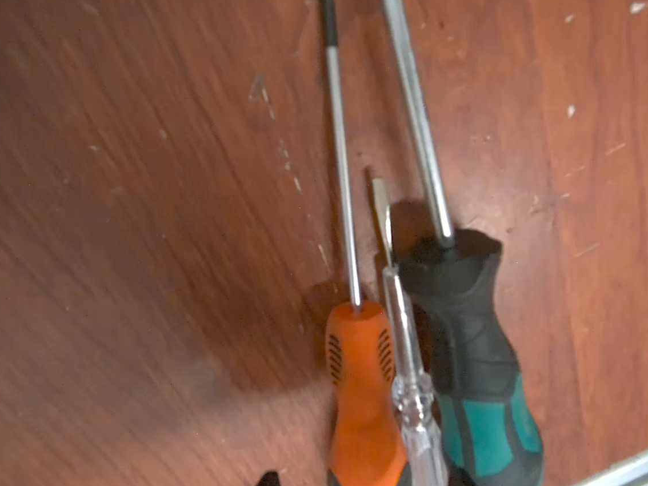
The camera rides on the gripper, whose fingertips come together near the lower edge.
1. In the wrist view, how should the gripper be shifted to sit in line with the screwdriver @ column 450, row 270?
2.0 cm right, 4.3 cm up
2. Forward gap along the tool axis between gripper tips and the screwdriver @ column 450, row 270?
2.0 cm
